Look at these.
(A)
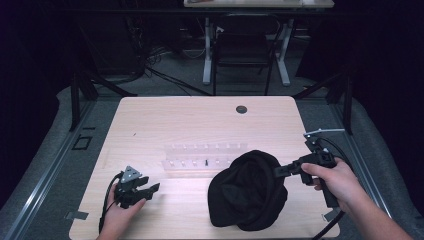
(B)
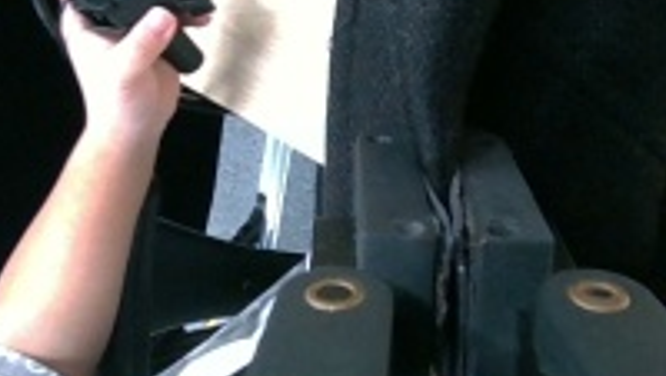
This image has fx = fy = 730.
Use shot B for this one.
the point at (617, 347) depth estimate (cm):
6
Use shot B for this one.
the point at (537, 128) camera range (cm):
13
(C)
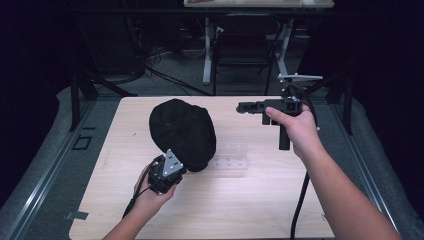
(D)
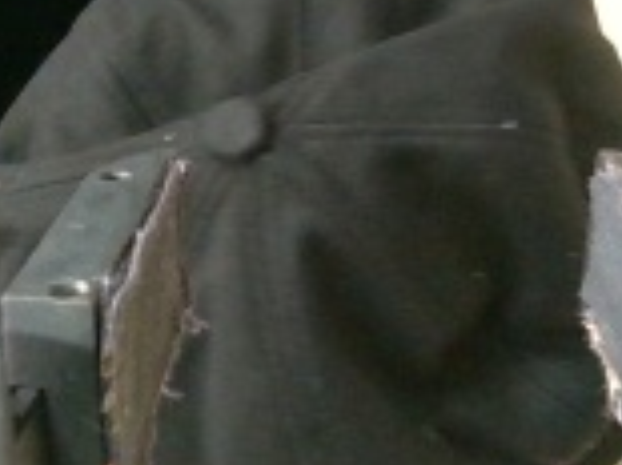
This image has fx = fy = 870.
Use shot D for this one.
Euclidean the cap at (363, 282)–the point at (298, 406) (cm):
4
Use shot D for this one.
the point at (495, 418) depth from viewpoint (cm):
26
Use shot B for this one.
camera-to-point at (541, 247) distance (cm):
8
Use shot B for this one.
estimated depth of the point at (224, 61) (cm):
59
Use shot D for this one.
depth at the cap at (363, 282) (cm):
24
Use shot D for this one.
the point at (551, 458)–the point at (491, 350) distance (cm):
4
